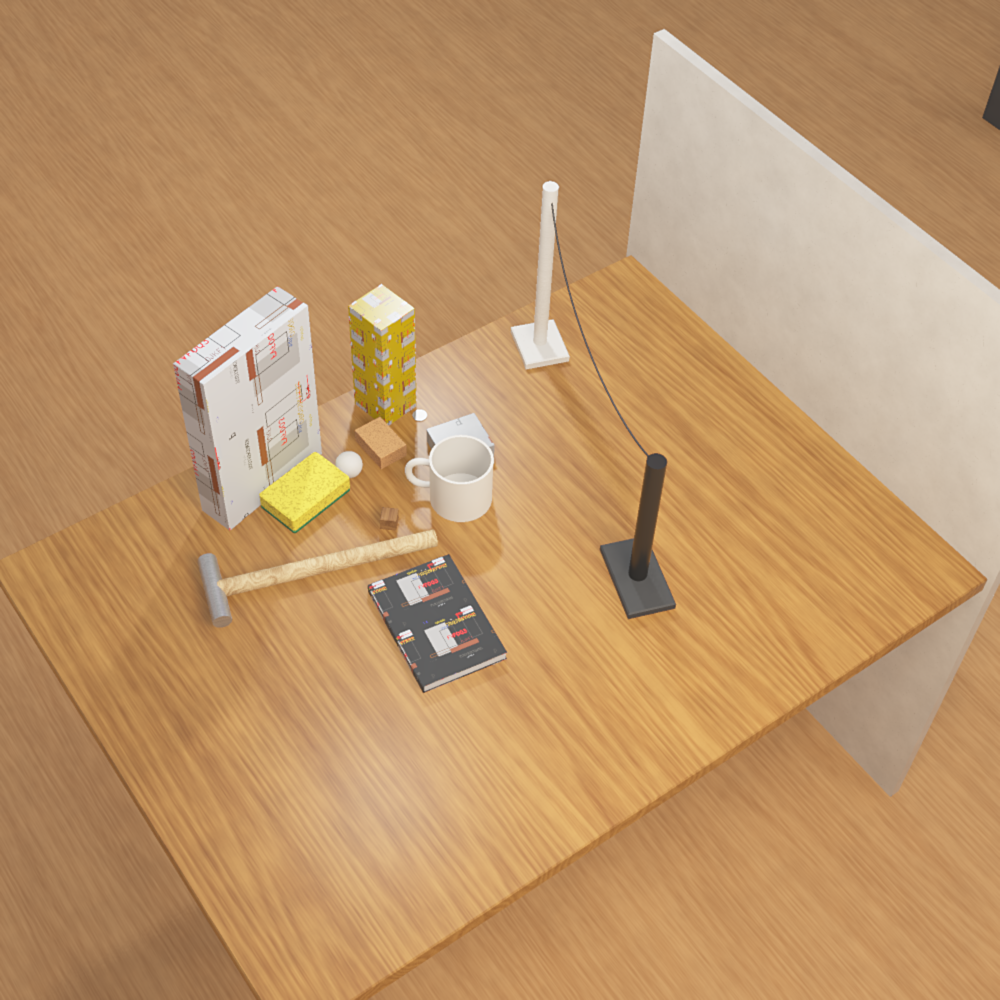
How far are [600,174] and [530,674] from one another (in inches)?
77.10

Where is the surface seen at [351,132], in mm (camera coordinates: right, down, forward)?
(-369, -912, 3789)

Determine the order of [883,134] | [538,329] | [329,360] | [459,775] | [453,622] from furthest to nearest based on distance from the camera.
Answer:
[883,134], [329,360], [538,329], [453,622], [459,775]

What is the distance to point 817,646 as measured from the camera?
2.102m

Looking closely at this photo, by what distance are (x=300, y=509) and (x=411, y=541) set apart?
16.8 cm

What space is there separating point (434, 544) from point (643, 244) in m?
0.696

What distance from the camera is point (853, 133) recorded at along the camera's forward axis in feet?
12.610

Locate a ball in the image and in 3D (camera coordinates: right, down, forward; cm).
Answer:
(349, 463), at (-22.0, -5.3, 223.6)

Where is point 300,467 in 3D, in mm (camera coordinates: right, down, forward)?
(-292, -48, 2234)

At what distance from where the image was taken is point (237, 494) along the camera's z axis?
2.162 metres

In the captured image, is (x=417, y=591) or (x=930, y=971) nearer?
(x=417, y=591)

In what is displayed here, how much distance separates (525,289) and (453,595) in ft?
4.839

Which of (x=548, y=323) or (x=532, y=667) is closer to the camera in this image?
(x=532, y=667)

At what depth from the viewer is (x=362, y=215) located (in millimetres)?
3597

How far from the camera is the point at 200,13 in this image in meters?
4.085

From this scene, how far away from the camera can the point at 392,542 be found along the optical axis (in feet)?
7.091

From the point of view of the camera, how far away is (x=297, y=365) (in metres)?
2.110

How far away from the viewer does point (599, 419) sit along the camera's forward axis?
2353 millimetres

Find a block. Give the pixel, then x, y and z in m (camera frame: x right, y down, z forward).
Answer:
(389, 518), at (-0.159, 0.027, 2.190)
